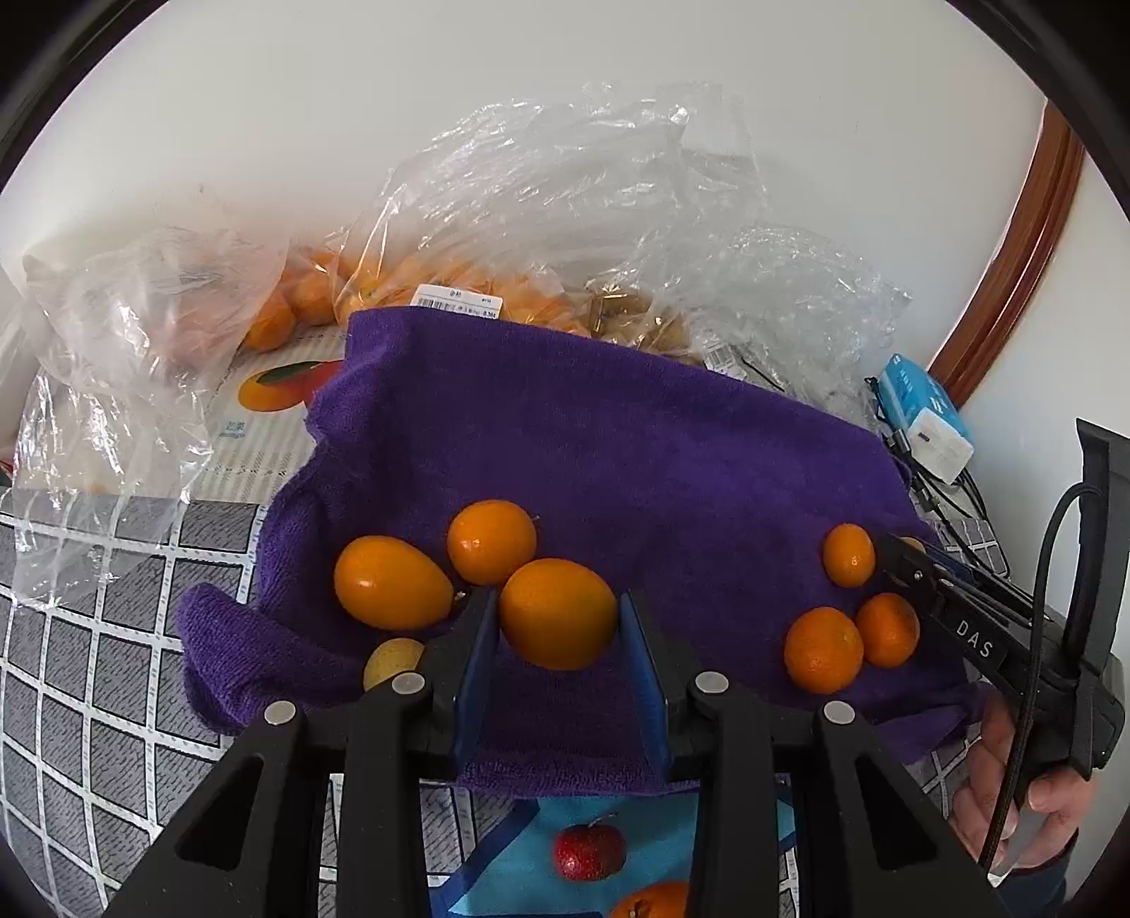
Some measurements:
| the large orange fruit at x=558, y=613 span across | 3.2 centimeters |
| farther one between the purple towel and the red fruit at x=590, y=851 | The purple towel |
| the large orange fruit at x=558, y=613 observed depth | 10.7 centimeters |
